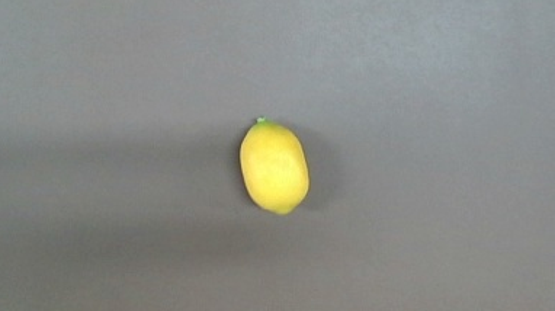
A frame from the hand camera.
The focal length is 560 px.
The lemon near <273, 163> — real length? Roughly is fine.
Roughly 93 millimetres
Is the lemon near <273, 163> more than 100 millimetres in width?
No
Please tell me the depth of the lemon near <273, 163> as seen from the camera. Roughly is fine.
Roughly 507 millimetres
